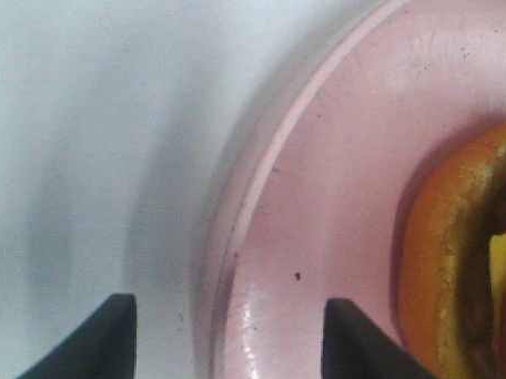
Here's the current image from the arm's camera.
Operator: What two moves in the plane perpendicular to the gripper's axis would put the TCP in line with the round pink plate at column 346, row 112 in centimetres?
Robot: It needs 3.4 cm right and 3.5 cm up.
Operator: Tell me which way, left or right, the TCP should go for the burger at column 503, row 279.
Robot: Right.
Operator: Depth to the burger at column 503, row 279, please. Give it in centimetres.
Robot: 16.0 cm.
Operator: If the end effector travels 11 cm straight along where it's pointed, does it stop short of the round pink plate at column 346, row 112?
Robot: No.
